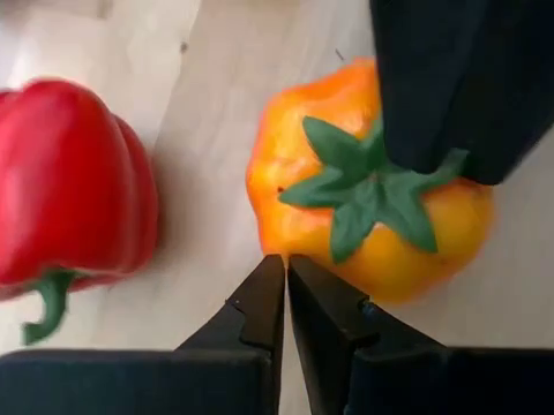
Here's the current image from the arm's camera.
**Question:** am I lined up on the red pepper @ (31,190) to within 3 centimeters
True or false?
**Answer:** False

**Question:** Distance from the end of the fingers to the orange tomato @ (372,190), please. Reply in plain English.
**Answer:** I'd put it at 3.5 centimeters.

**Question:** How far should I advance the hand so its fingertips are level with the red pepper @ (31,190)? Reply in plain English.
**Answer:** Estimated 1.2 centimeters.

